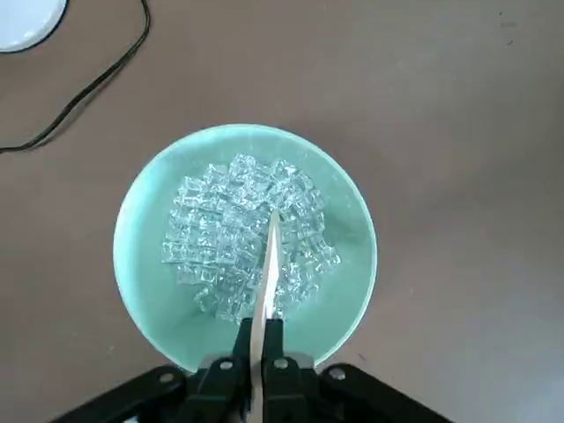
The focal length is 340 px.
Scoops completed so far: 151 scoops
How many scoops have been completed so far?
151 scoops
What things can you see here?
A bowl of clear pieces, a black gripper holding a thin pale utensil, a black cable and part of a white rounded object.
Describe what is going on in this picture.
A black gripper holds a thin, pale utensil over a light green bowl of clear, cube-like pieces on a brownish surface.
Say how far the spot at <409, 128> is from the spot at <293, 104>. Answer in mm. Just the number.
116
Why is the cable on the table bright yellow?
The cable isn't yellow; it is black.
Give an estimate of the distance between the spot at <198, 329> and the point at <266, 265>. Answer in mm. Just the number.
166
